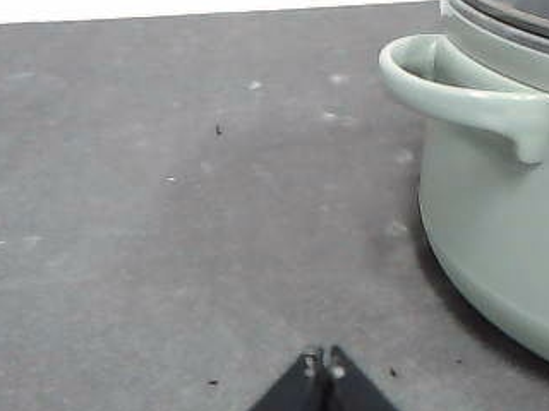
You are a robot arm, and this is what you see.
Input: Find the depth of the surface at x=246, y=377. [cm]
Output: about 31.5 cm
Input: what is distance of the surface at x=299, y=23 to the camera
[cm]
Output: about 73.0 cm
Input: What is the distance between the camera and the surface at x=343, y=11? [cm]
Output: about 75.5 cm
